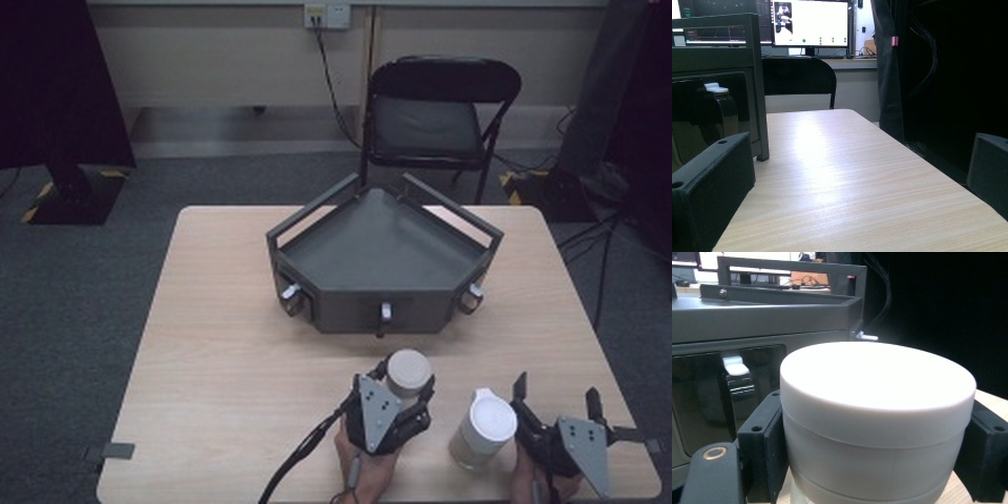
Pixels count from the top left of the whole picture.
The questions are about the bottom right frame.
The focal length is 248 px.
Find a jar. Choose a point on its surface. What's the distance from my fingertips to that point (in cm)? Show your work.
Where the fingertips would meet: at (862, 405), depth ≈ 11.4 cm
Jar: at (877, 423), depth ≈ 5.6 cm
Forward = object depth − fingertip depth = 5.6 − 11.4 = -5.8 cm
Right of the fingertips ≈ -0.1 cm
Down from the fingertips ≈ 0.0 cm
Straight-line distance = √(forward² + right² + down²) = √((-5.8)² + (-0.1)² + 0.0²) = 5.8 cm
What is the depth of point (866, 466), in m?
0.061
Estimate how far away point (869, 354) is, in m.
0.092
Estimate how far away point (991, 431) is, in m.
0.070
